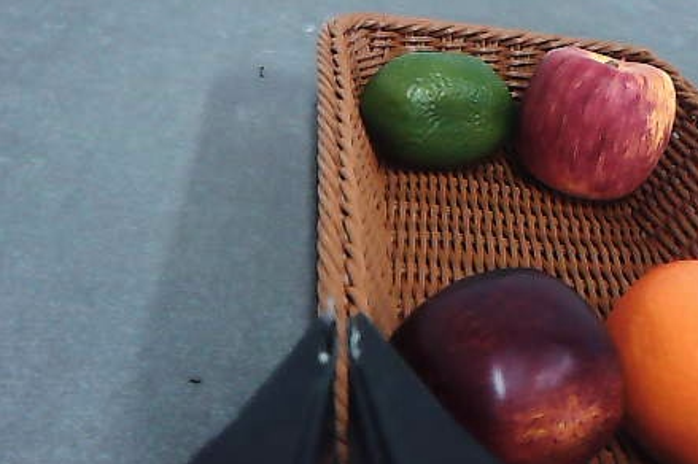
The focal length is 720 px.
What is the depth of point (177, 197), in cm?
34.5
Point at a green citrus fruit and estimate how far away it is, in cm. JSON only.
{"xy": [438, 110], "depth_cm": 34.3}
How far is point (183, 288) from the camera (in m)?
0.29
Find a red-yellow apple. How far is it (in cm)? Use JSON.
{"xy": [597, 121], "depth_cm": 33.1}
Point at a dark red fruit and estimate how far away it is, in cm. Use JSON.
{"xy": [519, 364], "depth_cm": 19.4}
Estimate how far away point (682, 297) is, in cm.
22.9
